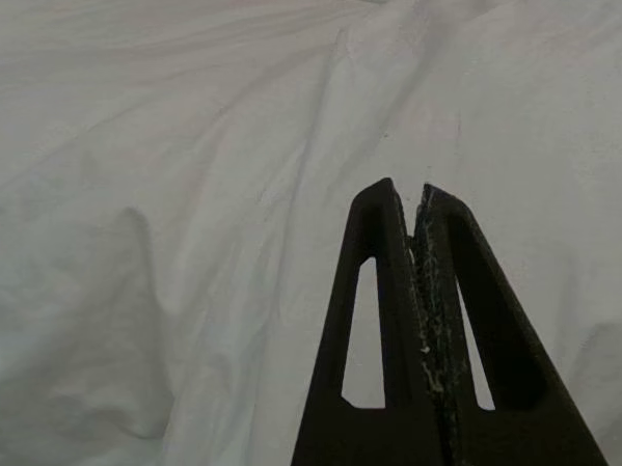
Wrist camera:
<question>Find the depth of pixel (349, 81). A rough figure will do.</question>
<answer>0.43 metres</answer>
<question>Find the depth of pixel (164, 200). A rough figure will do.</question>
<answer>0.40 metres</answer>
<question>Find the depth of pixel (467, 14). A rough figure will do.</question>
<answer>0.45 metres</answer>
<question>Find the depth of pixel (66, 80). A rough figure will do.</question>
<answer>0.51 metres</answer>
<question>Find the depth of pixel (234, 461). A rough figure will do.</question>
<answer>0.35 metres</answer>
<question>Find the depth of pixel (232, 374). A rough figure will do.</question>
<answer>0.37 metres</answer>
